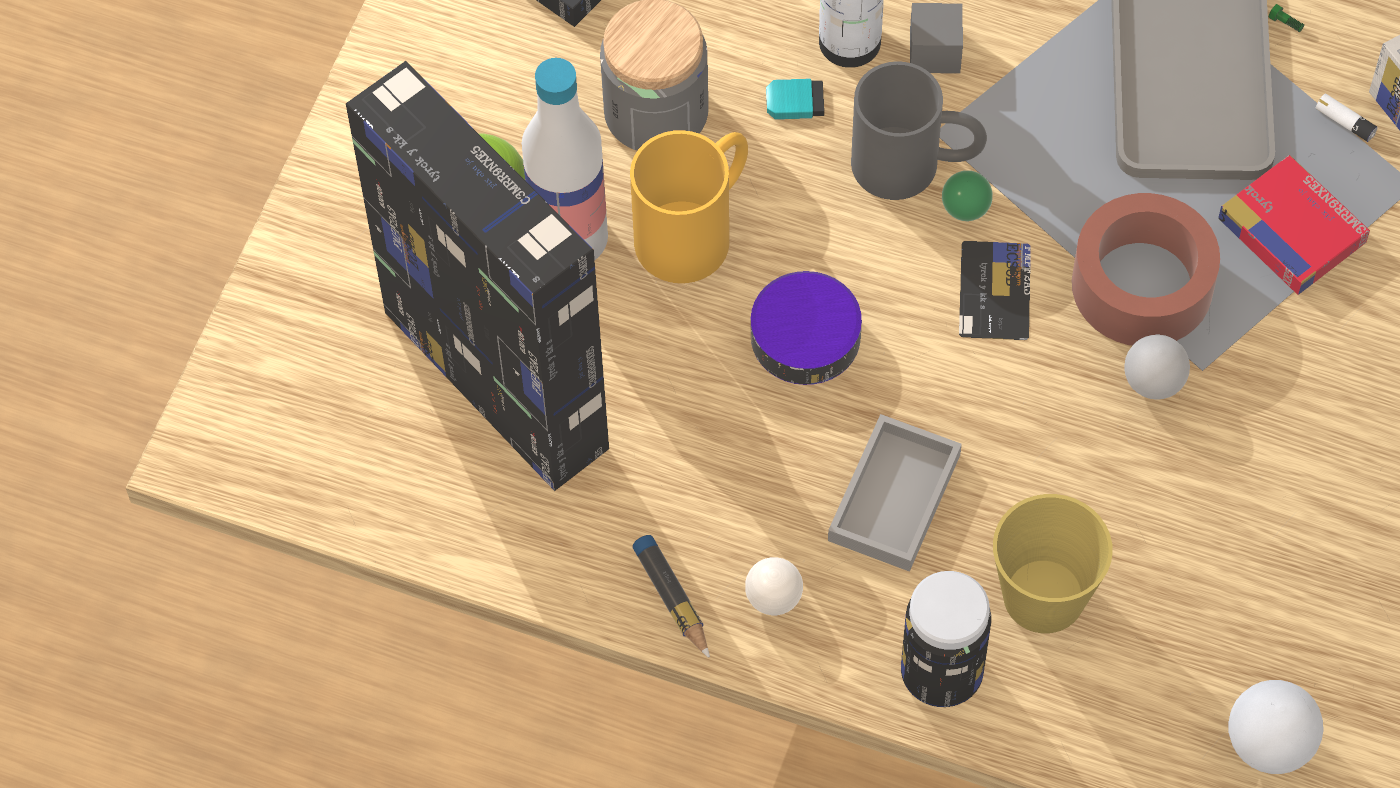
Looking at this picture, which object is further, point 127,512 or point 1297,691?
point 127,512

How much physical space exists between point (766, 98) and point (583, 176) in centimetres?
24.0

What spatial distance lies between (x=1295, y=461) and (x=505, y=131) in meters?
0.68

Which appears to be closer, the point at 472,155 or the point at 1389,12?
the point at 472,155

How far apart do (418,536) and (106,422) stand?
863mm

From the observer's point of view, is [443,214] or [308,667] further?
[308,667]

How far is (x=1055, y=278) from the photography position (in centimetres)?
272.6

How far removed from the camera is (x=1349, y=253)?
2726 millimetres

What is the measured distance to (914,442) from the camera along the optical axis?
2.66m

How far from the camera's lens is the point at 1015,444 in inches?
104.69

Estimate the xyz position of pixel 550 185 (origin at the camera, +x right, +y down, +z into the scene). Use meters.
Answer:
(-0.112, -0.156, 2.627)

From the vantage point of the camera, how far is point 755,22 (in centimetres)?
284.1

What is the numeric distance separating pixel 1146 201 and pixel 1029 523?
29.7 cm

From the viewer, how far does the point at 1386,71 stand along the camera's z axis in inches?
108.53

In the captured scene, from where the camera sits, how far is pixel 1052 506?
2.55 meters

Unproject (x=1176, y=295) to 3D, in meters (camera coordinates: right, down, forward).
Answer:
(0.362, -0.075, 2.662)

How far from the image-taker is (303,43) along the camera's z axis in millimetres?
3609
